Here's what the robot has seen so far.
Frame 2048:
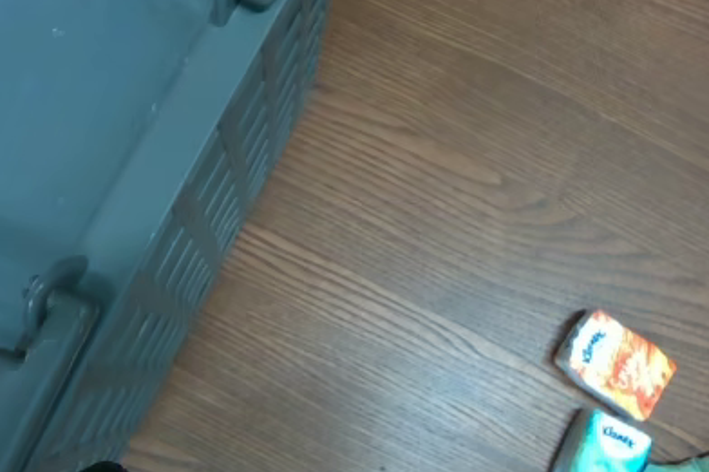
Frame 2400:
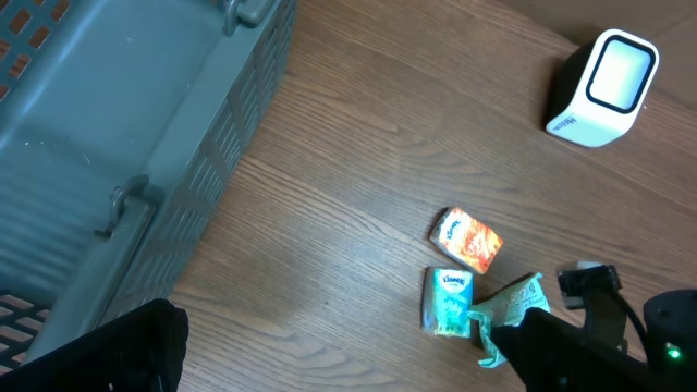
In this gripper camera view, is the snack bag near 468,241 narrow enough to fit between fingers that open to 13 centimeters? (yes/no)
yes

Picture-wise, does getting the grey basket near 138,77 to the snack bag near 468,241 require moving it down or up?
down

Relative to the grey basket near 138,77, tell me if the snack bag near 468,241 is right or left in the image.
right

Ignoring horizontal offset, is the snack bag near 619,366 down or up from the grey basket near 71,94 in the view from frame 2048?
down

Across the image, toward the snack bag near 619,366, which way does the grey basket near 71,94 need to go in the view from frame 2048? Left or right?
right

